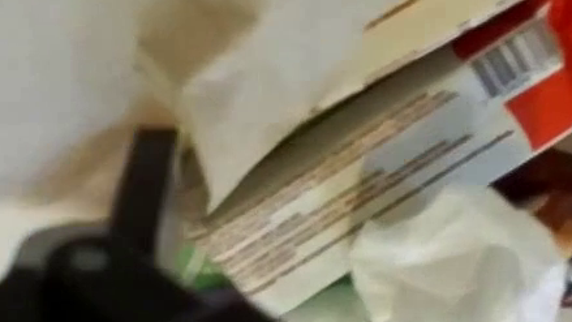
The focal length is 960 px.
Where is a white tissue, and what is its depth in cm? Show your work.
Position in the image: (457, 269)
Opposite edges: (354, 283), (565, 279)
Size in pixels = sqrt((565 - 354)^2 + (283 - 279)^2) = 211 px
Actual size: about 5.4 cm
Distance from the camera = focal length * actual size / size in pixels = 960 * 5.4 / 211 = 24.6 cm
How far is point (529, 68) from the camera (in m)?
0.248
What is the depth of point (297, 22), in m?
0.219
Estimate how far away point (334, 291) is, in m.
0.276
